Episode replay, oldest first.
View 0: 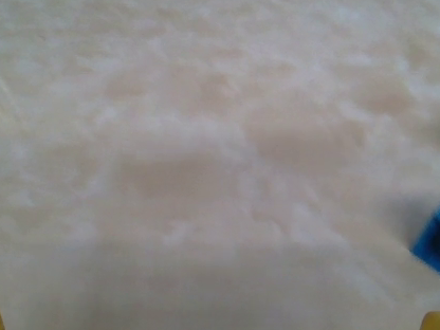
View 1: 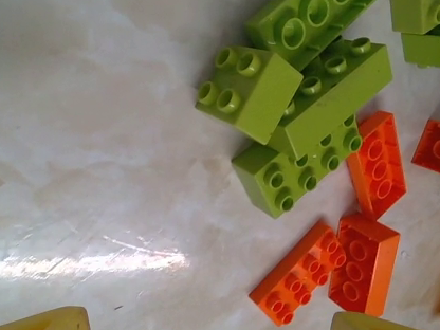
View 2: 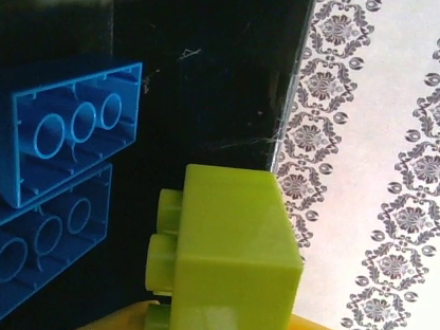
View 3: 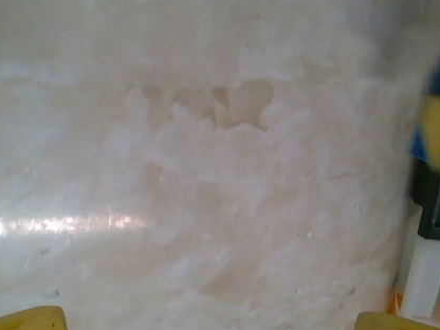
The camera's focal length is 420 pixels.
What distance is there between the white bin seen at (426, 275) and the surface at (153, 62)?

~0.32 m

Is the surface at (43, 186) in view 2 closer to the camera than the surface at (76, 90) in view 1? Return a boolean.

True

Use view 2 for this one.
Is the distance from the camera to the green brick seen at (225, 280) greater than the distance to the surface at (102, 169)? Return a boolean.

False

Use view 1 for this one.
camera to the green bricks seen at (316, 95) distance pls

~0.18 m

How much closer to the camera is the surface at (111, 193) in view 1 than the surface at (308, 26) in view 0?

0.16 m

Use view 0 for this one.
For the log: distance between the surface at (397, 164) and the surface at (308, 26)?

~0.15 m

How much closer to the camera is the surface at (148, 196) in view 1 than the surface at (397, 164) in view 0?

0.05 m

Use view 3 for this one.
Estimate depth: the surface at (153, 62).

~0.17 m

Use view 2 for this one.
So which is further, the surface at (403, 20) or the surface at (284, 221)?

The surface at (403, 20)

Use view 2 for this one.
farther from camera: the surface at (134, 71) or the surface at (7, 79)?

The surface at (134, 71)

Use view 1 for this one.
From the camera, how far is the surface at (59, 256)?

~0.17 m

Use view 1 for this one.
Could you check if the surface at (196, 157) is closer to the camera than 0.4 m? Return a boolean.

True

